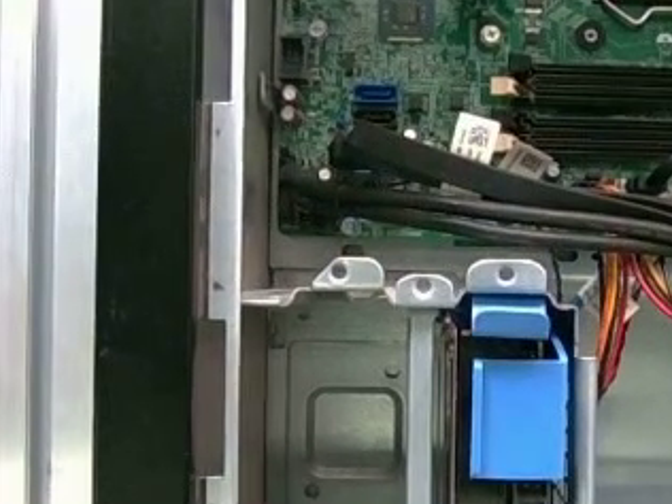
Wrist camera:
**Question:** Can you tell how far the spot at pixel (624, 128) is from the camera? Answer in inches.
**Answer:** 12

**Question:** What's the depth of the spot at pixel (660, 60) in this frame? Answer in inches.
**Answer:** 12

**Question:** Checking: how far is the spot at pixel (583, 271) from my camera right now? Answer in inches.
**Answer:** 11

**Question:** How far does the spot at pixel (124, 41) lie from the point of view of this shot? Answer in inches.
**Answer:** 7

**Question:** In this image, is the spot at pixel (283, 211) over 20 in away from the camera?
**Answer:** no

